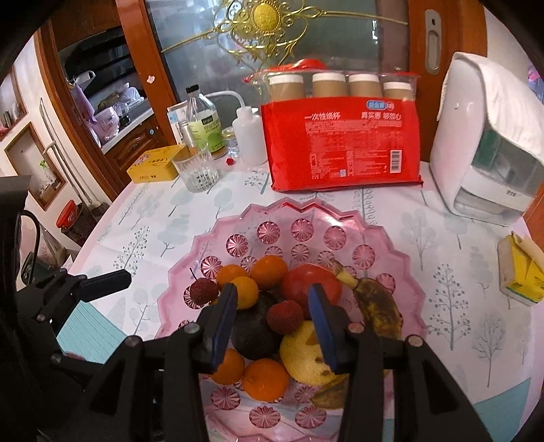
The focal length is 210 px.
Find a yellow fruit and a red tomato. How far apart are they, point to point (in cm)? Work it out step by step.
Yellow fruit: at (248, 290), depth ≈ 19.6 cm
Red tomato: at (297, 281), depth ≈ 20.4 cm
Difference across the image ≈ 4.9 cm
Depth difference = 20.4 - 19.6 = 0.8 cm
Distance = sqrt(difference across the image^2 + depth difference^2) = sqrt(4.9^2 + 0.8^2) = 5.0 cm
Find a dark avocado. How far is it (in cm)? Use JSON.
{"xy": [254, 339], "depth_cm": 18.3}
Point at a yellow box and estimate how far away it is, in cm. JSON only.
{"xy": [153, 166], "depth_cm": 44.8}
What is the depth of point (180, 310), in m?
0.21
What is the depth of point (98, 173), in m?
0.87
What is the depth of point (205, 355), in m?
0.07
